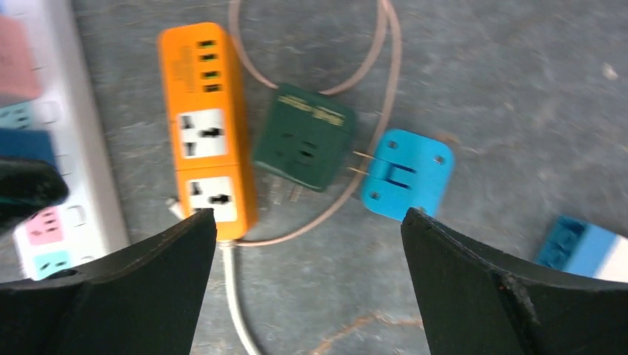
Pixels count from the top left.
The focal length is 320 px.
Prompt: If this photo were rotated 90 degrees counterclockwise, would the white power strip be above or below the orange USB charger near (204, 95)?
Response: below

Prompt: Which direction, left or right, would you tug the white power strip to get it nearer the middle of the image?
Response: right

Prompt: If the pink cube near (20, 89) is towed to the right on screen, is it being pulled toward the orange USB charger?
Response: yes

